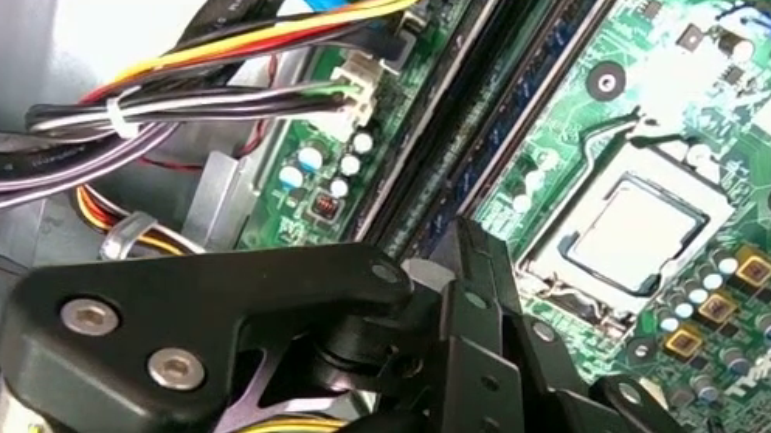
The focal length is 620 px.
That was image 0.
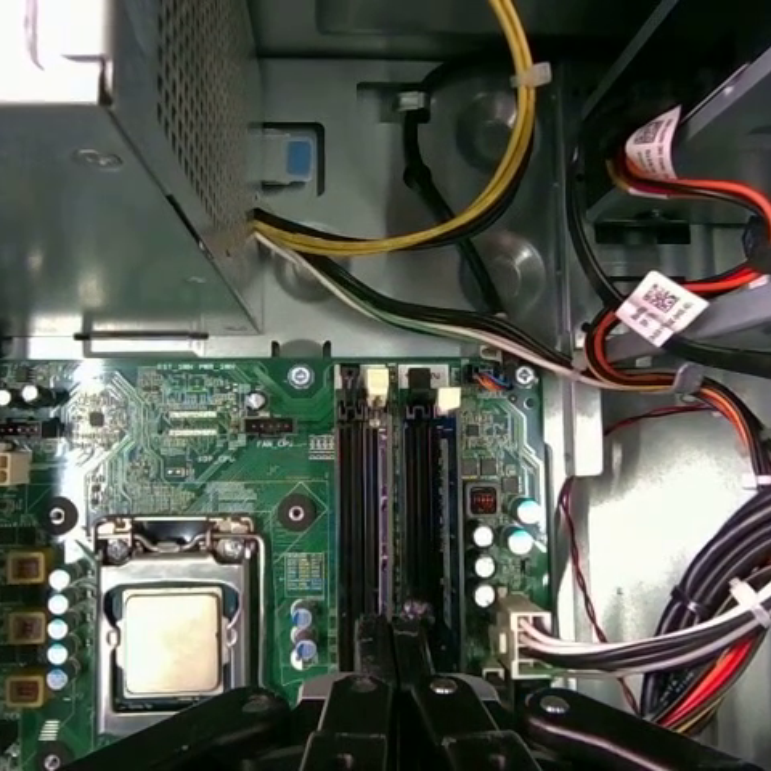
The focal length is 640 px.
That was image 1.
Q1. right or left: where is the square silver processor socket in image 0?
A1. Right.

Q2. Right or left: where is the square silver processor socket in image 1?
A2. Left.

